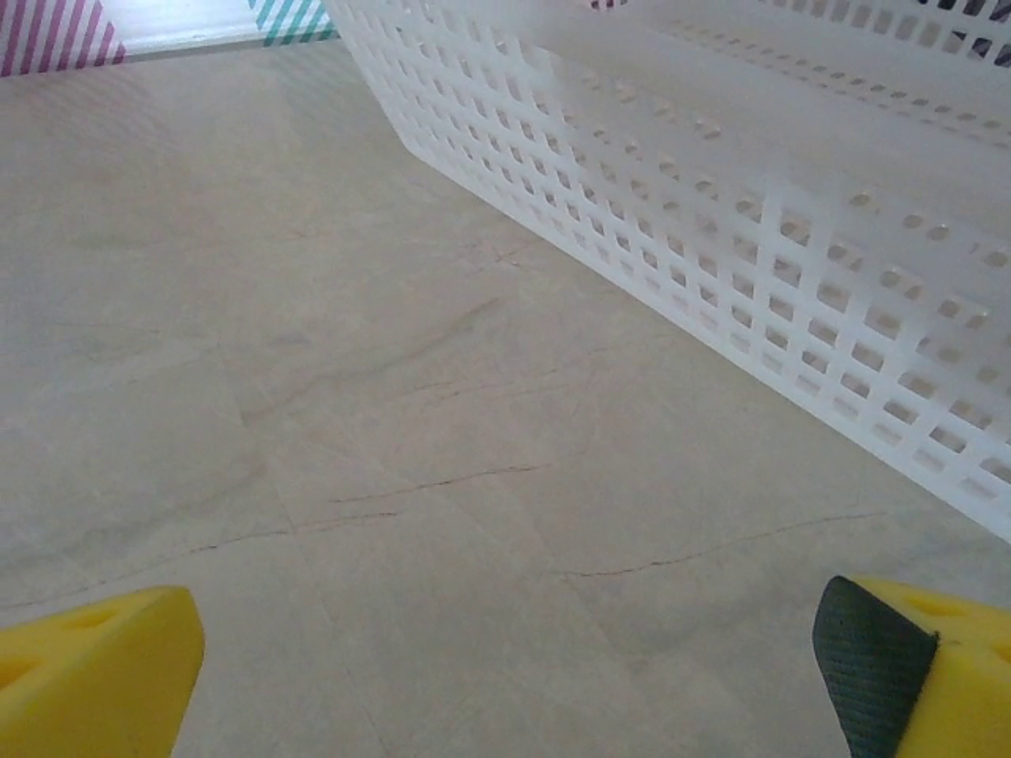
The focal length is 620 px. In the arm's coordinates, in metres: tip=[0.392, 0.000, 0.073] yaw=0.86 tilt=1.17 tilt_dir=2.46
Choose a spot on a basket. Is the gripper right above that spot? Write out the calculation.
Basket: pixel (711, 237)
Spot straight below the gripper: (529, 714)
Offset right in the picture ≈ 0.053 m
Offset up in the picture ≈ 0.095 m
Picture right, in the arm's axes = (cos(yaw), sin(yaw)) = (cos(0.86), sin(0.86)) = (0.652, 0.758)
Picture up, in the arm's axes = (-sin(yaw), cos(yaw)) = (-0.758, 0.652)
Move = offset right · picture right + offset up · picture up = 0.053 · (0.652, 0.758) + 0.095 · (-0.758, 0.652) = (-0.037, 0.102) m
Goal = tip + move = (0.392, 0.000) + (-0.037, 0.102) = (0.355, 0.102) m
Distance to move = √((-0.037)² + 0.102²) = 0.109 m
Lined up (within 0.02 m)? 0.109 ≥ 0.02, so no
